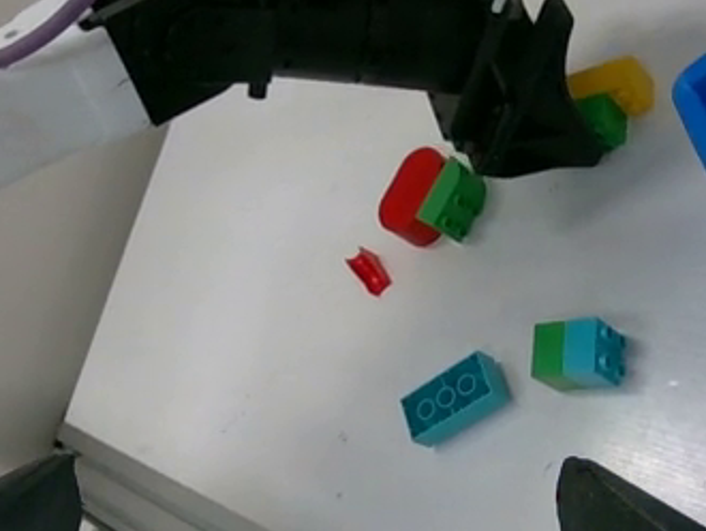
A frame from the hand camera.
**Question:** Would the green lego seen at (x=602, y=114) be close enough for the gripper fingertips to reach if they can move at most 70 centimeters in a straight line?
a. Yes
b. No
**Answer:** a

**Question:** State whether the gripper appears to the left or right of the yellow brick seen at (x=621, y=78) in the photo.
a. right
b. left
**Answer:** b

